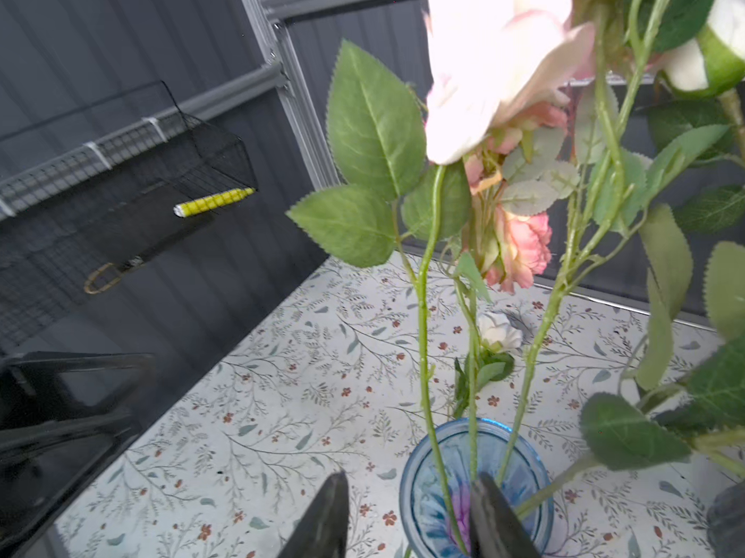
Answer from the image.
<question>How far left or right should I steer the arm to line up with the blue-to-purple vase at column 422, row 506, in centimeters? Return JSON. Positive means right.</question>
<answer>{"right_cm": 1.2}</answer>
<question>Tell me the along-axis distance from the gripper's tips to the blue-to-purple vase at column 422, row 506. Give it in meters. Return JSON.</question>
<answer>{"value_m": 0.099}</answer>
